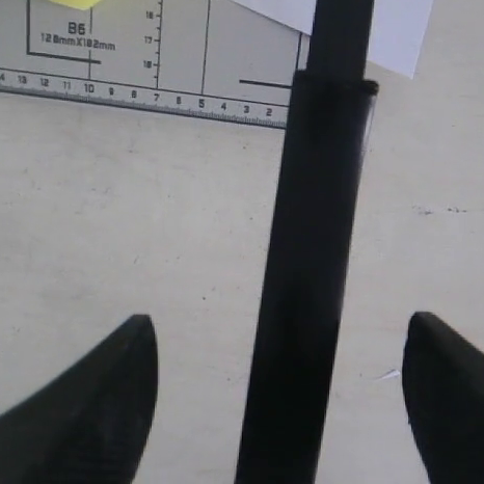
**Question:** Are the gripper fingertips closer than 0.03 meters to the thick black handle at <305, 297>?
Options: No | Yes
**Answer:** Yes

